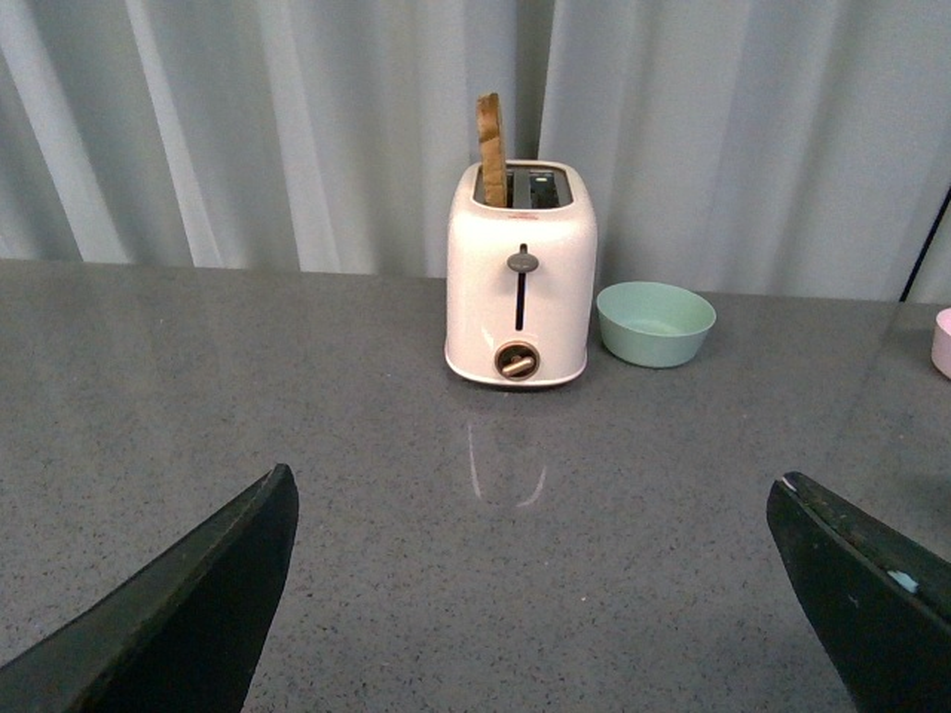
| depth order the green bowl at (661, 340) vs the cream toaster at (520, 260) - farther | The green bowl |
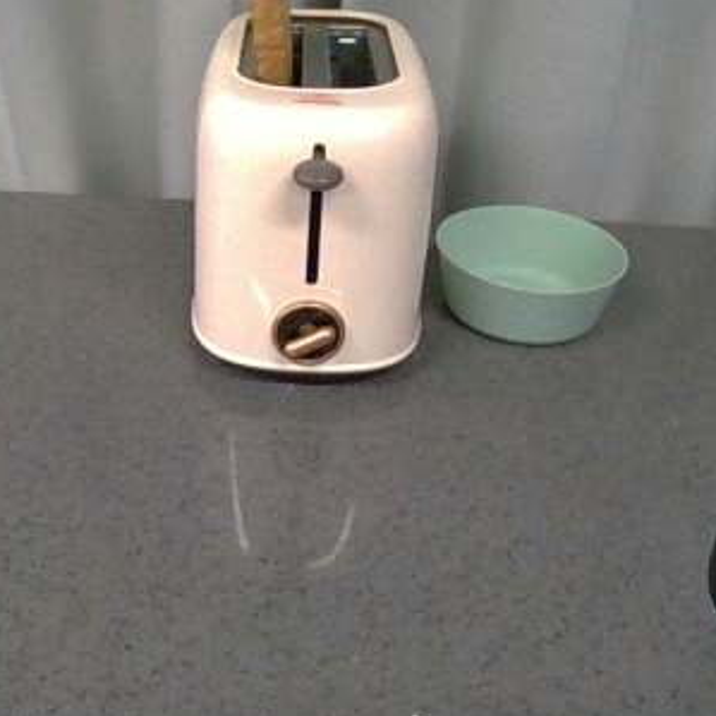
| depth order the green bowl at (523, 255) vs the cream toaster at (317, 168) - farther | The green bowl |
